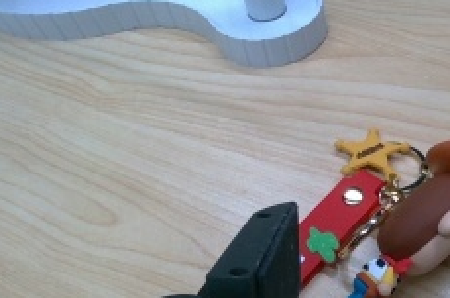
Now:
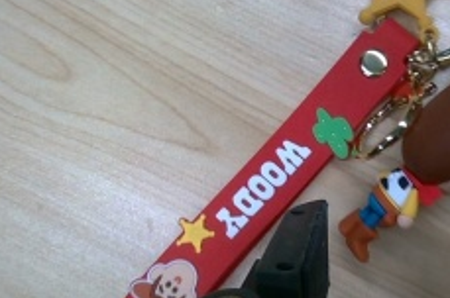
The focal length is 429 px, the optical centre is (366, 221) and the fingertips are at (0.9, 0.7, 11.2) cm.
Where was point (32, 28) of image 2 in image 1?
[96, 194]
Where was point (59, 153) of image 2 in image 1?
[88, 278]
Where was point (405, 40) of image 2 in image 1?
[375, 182]
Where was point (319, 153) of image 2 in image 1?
[311, 260]
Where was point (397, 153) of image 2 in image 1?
[374, 249]
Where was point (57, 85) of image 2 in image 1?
[103, 229]
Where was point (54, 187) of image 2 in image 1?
out of view
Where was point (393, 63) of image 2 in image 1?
[368, 196]
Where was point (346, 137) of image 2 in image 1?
[333, 246]
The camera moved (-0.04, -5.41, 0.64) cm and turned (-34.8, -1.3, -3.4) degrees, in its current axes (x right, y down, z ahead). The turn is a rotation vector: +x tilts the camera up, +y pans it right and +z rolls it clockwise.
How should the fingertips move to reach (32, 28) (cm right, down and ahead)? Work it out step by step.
In image 1: (96, 194)
Lens distortion: small
Corrected for the turn = (96, 194) rotated by (34.8, 1.3, 3.4) degrees = (47, -139)
Parallax in y = -139 - 28 = -167 px
Pixels from centre = -139 - 221 = -360 px
Depth = (focal length × move down - pixels from centre × move ahead) / parallax = (429 × (-5.41) - (-360) × 0.64) / (-167) = (-2320.89 - (-230.4)) / (-167) = -2090.49 / (-167) = 12.5 cm
Right of the camera ≈ -9.9 cm
Down from the camera ≈ -5.7 cm
Offset = (right, down, depth) - fingertips = (-9.9, -5.7, 12.5) - (0.9, 0.7, 11.2) = (-10.8, -6.4, 1.3) cm
Would closing now pinch that exact spot? no
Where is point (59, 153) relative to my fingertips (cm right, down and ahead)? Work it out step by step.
In image 1: (88, 278)
Lens distortion: small
Corrected for the turn = (88, 278) rotated by (34.8, 1.3, 3.4) degrees = (73, -18)
Parallax in y = -18 - 153 = -171 px
Pixels from centre = -18 - 221 = -239 px
Depth = (focal length × move down - pixels from centre × move ahead) / parallax = (429 × (-5.41) - (-239) × 0.64) / (-171) = (-2320.89 - (-152.96)) / (-171) = -2167.93 / (-171) = 12.7 cm
Right of the camera = (x - centre x) × depth / focal length = (59 - 366) × 12.7 / 429 = -9.1 cm
Down from the camera = (y - centre y) × depth / focal length = (153 - 221) × 12.7 / 429 = -2.0 cm
Offset = (right, down, depth) - fingertips = (-9.1, -2.0, 12.7) - (0.9, 0.7, 11.2) = (-10.0, -2.7, 1.5) cm
Would closing now pinch that exact spot? no
